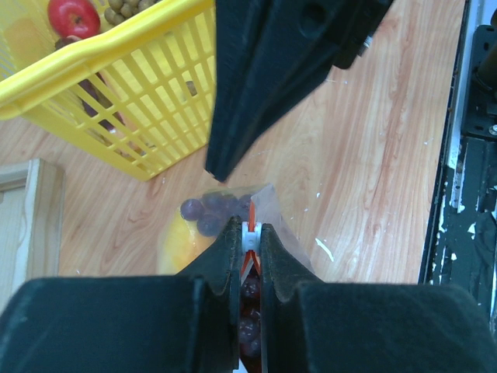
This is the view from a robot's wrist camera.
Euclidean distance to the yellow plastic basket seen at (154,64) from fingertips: 7.5 in
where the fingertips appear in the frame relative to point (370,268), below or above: above
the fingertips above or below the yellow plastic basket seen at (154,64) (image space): below
